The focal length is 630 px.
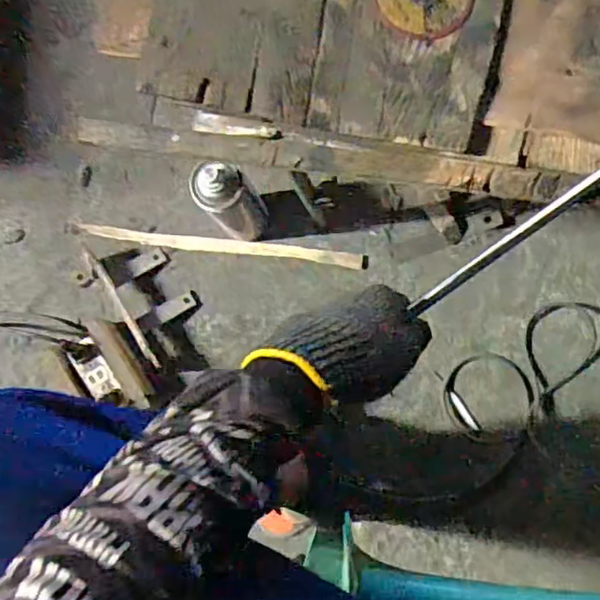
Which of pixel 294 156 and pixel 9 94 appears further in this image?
pixel 9 94

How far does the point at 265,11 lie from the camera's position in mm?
453

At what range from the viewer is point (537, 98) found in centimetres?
45.0

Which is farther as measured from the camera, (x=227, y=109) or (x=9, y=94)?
(x=9, y=94)

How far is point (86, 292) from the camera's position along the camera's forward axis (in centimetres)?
90.1

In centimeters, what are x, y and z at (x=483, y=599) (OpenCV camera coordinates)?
(13.3, 21.7, 43.9)

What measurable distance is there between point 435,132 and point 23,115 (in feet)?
2.03

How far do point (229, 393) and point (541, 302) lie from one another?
1.879ft

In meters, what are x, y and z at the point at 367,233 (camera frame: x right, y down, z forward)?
(0.090, -0.088, 0.846)

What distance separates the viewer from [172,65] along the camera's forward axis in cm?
44.6

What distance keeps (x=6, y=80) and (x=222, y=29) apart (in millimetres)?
500

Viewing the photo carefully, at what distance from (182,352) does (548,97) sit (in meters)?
0.57

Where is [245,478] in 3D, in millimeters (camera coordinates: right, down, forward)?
(-29, 96, 336)

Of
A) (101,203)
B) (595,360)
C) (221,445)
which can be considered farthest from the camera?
(101,203)

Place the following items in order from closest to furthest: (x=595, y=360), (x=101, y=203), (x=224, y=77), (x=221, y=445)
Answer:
(x=221, y=445)
(x=224, y=77)
(x=595, y=360)
(x=101, y=203)

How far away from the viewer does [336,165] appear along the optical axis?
480mm

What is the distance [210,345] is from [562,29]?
1.880 ft

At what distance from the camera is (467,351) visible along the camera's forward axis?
0.81 metres

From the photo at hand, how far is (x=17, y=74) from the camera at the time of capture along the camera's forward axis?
0.83 meters

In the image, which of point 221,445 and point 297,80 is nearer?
point 221,445

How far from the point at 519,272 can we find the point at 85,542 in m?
0.66

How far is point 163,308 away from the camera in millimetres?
851

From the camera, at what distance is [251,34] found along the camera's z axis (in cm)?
45.1
